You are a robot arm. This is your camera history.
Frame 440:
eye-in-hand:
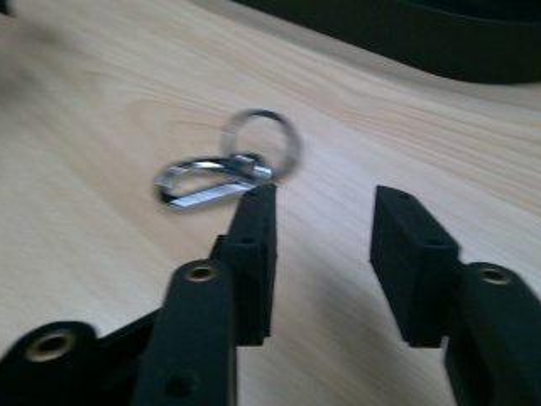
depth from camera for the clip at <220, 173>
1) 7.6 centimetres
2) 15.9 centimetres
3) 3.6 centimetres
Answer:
2
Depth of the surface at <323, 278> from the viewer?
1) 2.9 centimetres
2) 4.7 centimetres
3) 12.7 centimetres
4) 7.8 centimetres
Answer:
3
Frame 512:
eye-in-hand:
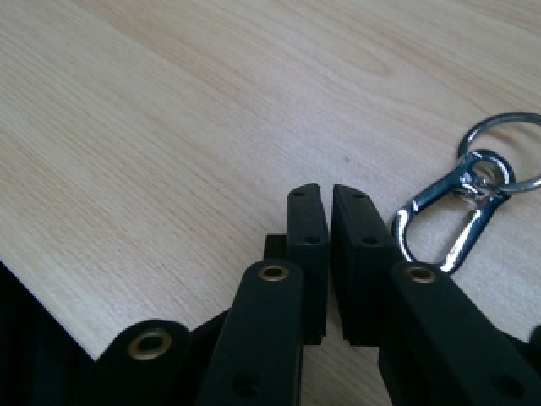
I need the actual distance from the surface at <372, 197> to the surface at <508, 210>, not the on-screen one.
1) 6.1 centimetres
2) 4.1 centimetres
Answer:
2
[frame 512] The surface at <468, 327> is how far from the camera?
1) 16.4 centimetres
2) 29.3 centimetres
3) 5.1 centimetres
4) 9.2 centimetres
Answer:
3
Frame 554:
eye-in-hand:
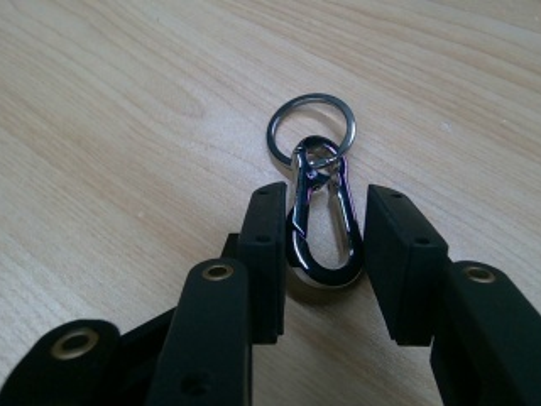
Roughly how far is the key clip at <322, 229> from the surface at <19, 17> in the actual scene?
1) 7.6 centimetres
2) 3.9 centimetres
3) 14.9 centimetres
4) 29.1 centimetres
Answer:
3
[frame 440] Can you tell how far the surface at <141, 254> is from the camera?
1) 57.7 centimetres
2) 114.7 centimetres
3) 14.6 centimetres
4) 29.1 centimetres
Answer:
3
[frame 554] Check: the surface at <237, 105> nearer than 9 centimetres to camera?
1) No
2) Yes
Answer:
1
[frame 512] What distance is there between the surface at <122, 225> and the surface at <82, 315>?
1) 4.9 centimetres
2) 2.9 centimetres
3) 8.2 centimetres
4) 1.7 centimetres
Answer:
2
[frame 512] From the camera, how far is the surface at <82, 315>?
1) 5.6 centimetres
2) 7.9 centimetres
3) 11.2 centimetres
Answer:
3
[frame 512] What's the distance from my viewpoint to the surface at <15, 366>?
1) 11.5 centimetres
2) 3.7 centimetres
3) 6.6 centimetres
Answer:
1
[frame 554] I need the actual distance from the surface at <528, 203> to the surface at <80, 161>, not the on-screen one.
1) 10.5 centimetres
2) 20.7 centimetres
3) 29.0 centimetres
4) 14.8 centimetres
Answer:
4
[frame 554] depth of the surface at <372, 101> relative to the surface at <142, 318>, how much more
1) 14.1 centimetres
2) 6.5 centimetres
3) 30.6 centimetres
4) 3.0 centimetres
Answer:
4
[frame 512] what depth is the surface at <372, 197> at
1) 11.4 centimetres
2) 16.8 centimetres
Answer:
1
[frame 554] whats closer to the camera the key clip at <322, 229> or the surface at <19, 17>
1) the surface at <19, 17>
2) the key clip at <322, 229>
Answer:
2
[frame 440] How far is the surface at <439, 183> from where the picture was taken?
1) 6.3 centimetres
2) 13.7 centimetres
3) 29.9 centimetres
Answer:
2
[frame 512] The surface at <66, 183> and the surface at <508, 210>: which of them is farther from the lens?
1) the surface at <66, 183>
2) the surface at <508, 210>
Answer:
1
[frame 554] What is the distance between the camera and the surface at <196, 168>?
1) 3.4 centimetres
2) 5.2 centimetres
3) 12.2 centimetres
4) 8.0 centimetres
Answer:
3
